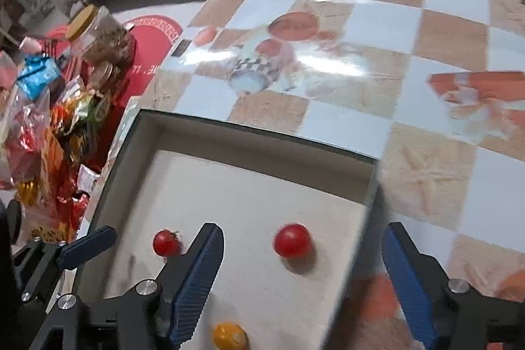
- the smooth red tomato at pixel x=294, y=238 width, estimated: 2.3cm.
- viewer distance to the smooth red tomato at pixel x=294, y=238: 17.2cm.
